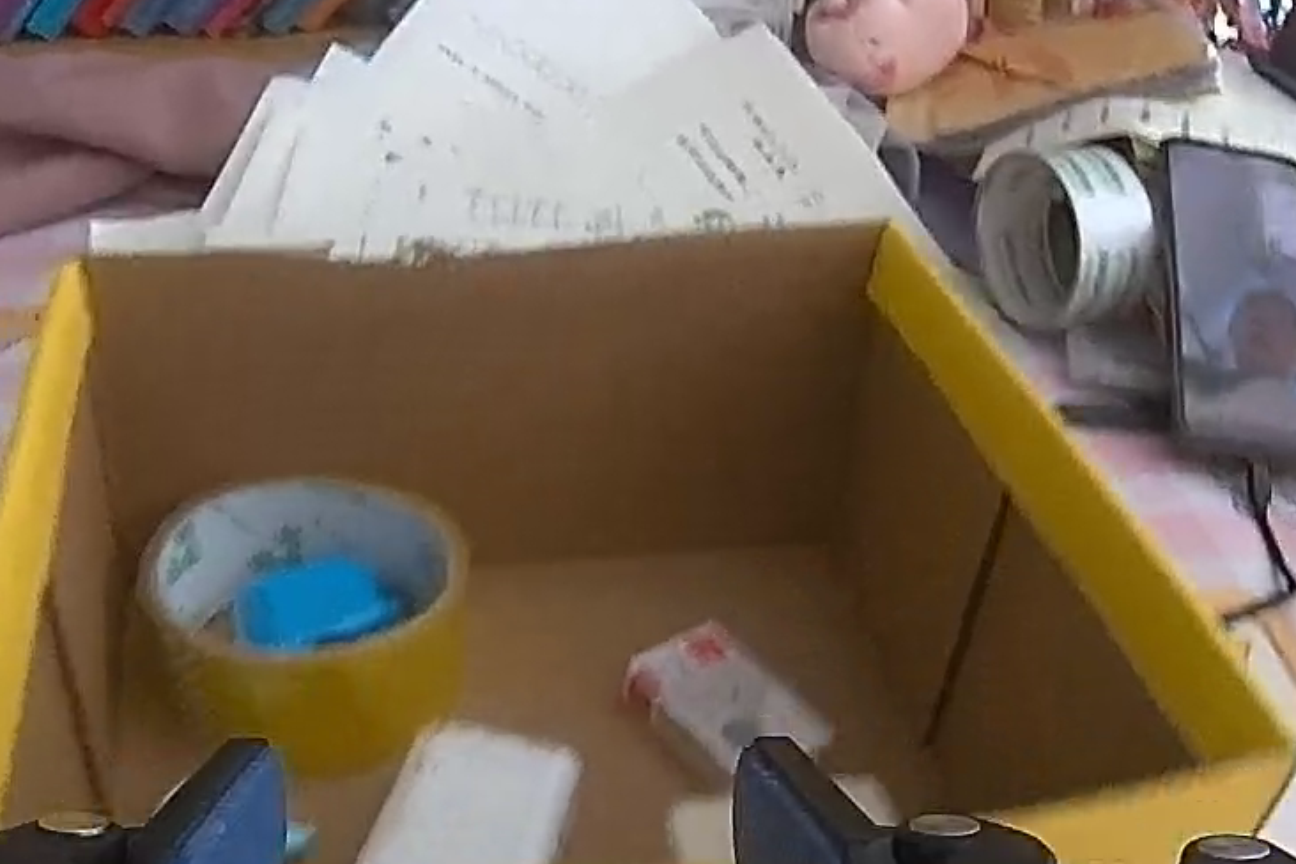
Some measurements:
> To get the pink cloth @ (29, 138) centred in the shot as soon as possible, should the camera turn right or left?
Left
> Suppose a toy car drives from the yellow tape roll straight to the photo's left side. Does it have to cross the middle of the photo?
No
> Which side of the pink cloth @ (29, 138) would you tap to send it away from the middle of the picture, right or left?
Right
